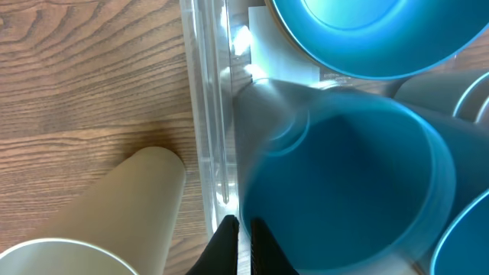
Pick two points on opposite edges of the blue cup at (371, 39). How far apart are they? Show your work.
Physical span ≈ 12.7 cm
Opposite edges: (290, 39), (472, 39)
Apparent span = 472 - 290 = 182 px
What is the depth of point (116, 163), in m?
0.290
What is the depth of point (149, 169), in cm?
22.9
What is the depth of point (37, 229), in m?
0.135
